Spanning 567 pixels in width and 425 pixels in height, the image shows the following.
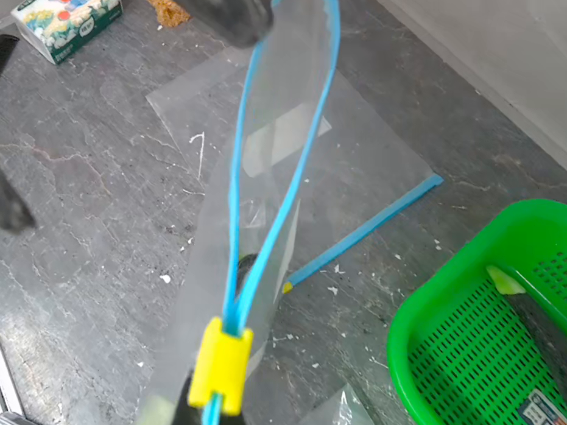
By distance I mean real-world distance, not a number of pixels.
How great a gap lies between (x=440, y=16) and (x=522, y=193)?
27.4cm

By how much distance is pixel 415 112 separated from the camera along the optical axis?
0.61 metres

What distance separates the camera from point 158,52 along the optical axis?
59.0cm

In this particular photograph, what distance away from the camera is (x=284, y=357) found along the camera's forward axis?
47.6 cm

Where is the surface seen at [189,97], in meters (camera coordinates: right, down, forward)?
(-0.141, -0.157, 0.569)

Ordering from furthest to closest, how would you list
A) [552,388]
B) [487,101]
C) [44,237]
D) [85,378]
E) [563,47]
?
[487,101], [563,47], [552,388], [44,237], [85,378]

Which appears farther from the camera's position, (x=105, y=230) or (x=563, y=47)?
(x=563, y=47)

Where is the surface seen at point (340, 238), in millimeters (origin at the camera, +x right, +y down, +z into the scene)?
(63, 27, 530)

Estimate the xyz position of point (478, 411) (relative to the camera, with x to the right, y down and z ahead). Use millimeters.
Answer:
(192, 186, 487)

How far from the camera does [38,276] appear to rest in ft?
1.50

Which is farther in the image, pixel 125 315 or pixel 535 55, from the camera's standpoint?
pixel 535 55

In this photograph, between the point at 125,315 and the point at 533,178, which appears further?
the point at 533,178

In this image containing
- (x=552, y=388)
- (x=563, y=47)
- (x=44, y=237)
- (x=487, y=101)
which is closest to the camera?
(x=44, y=237)

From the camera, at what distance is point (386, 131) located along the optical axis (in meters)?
0.59

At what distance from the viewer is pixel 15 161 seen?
499 millimetres

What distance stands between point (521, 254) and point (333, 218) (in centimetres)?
20.5

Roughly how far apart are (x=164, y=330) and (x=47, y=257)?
0.550ft

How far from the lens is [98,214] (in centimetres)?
49.3

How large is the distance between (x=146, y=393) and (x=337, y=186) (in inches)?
12.70

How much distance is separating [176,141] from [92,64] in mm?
186

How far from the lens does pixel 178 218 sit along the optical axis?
0.51 metres

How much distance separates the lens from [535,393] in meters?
0.50

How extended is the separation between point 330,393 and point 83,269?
308 mm
